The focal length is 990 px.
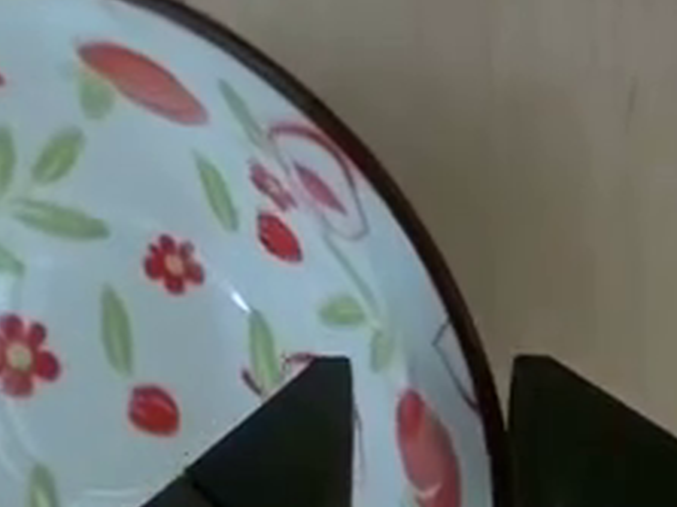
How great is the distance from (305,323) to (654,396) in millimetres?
61

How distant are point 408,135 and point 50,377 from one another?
6.5 cm

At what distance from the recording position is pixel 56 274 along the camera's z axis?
0.141m

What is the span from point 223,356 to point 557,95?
0.064 m

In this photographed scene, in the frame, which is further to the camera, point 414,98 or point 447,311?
point 414,98

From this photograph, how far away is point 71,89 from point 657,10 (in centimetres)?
8.7

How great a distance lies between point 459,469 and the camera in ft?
0.374

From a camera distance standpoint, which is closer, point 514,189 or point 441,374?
point 441,374

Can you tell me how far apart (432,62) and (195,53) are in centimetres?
4.6

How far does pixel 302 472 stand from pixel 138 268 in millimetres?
69

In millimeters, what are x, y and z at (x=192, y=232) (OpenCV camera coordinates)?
(-20, -3, 136)

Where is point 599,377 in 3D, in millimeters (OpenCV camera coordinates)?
(41, 20, 156)

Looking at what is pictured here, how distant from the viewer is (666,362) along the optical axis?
15.4 centimetres

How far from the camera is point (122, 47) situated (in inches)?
4.78

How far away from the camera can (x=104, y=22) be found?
0.119 metres

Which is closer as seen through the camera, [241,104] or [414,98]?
[241,104]

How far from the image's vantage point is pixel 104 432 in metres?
0.144

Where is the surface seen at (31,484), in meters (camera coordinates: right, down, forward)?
(-0.045, 0.034, 0.143)

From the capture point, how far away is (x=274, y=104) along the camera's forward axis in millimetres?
119

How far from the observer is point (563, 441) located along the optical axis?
0.278 feet

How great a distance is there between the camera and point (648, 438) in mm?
81
